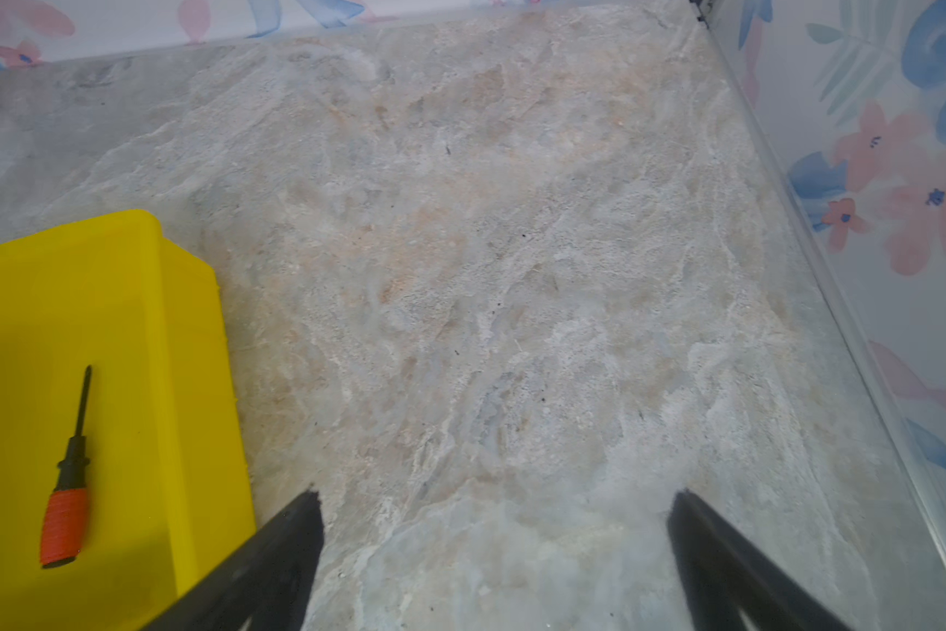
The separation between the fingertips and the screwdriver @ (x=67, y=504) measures 332 mm.
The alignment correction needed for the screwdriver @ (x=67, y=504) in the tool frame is 285 mm left and 135 mm down.
